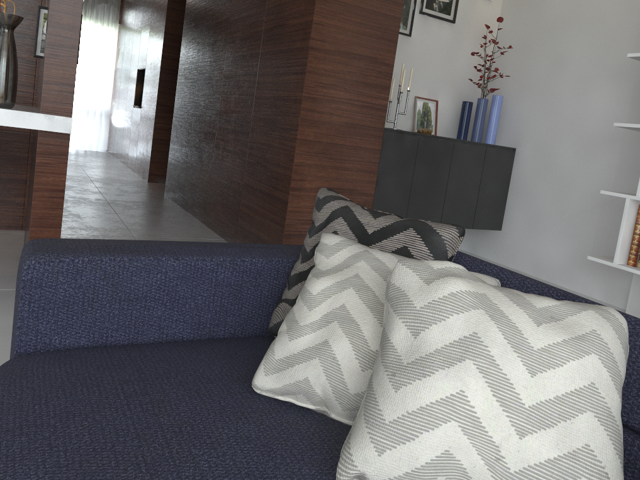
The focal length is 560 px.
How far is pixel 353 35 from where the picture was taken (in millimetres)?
2964

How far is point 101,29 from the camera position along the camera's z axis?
8622 mm

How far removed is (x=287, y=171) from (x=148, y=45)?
452 cm

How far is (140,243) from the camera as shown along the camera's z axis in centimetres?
137

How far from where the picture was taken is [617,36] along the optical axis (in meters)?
3.17

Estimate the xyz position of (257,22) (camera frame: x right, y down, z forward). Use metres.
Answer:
(-0.41, -1.41, 3.51)

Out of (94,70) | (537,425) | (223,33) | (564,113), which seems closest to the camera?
(537,425)

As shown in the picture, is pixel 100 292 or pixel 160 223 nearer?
pixel 100 292

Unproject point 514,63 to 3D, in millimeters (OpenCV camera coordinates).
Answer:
(1376, -1248, 3836)

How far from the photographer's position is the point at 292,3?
3064 millimetres

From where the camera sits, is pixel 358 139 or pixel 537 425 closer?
pixel 537 425

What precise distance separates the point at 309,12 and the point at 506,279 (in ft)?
7.14

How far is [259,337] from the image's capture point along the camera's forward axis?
1.45 meters

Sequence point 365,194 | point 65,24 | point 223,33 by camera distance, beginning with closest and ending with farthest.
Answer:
1. point 65,24
2. point 365,194
3. point 223,33

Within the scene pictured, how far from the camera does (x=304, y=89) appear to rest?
2904 millimetres

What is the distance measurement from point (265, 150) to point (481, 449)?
8.88ft

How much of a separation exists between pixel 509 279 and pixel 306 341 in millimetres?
440

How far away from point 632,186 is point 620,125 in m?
0.44

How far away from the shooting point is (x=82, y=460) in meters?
0.85

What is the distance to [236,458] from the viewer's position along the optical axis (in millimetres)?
899

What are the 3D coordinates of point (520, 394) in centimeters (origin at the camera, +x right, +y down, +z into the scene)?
(29, 22, 82)

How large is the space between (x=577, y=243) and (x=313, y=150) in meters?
1.73

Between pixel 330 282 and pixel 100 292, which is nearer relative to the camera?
pixel 330 282
